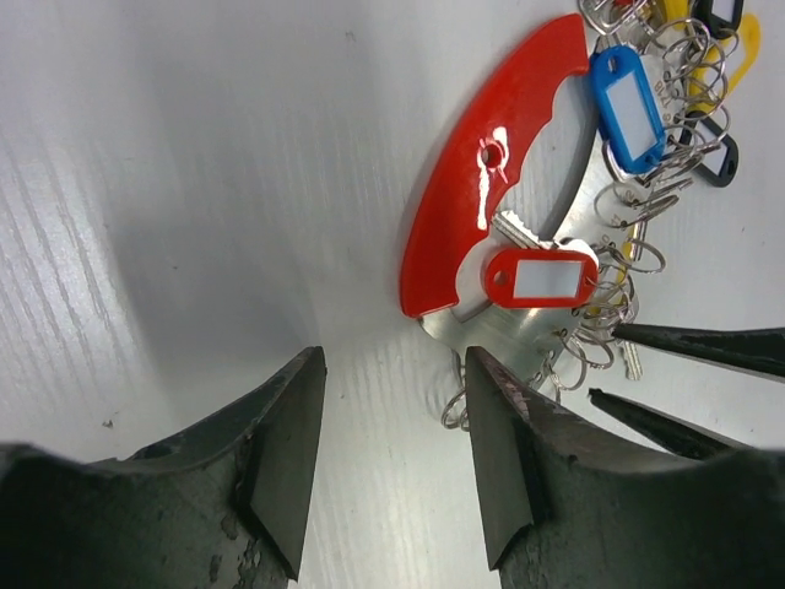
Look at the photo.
- Say the blue-tagged key near (631, 123) is blown leftward. Does it drift toward the edge or the middle of the image?
A) the middle B) the edge
- A)
- Seen from the camera, to align the gripper with the yellow tag near (742, 58), should I move the yellow tag near (742, 58) left or right?
A) left B) right
- A)
